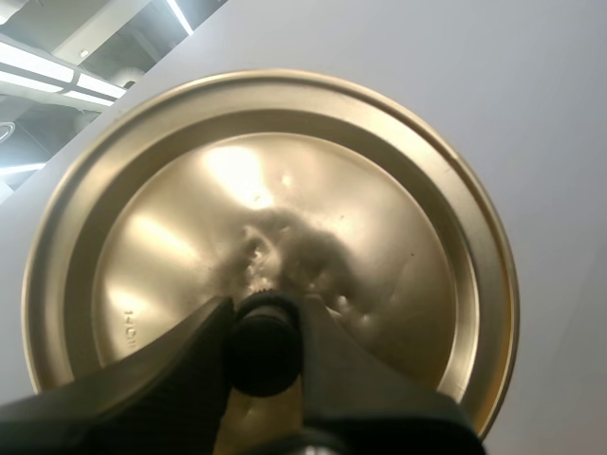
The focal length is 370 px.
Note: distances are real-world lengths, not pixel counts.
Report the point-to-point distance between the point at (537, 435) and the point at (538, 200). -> 34.4 centimetres
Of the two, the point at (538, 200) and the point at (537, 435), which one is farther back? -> the point at (537, 435)
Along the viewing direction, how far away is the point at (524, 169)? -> 41.9 centimetres
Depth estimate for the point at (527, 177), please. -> 42.2 centimetres
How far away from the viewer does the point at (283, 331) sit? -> 11.3 centimetres
